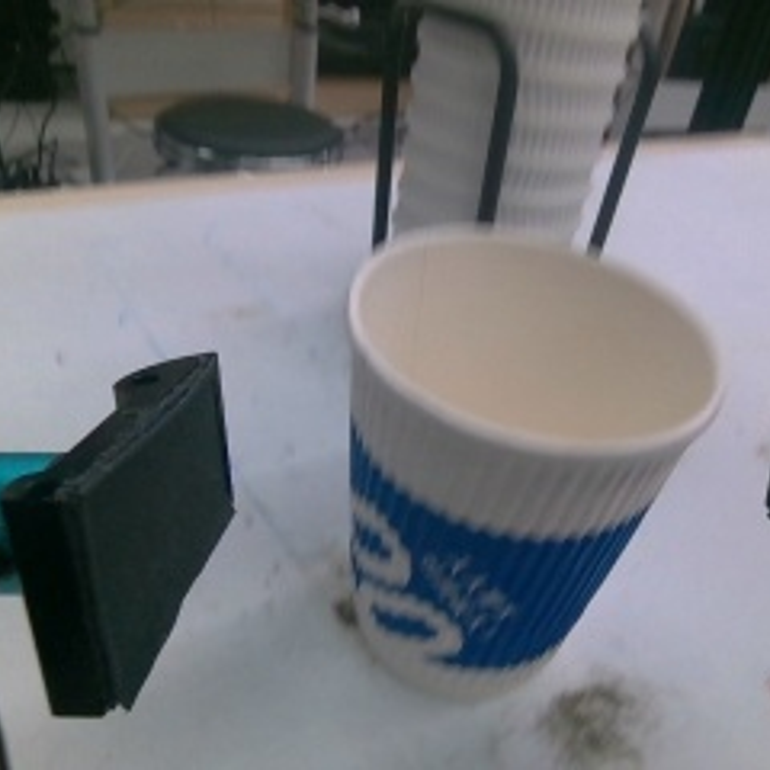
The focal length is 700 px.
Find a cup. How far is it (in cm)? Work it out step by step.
Location: (537, 360)
Edges: (535, 239), (535, 672)
Size in pixels = 672 − 239 = 433 px
Physical size ≈ 10.4 cm
Depth = focal length × physical size ÷ size in pixels = 700 × 10.4 ÷ 433 = 16.8 cm
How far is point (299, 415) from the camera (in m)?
0.25
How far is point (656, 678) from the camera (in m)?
0.18
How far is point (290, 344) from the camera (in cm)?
28.4
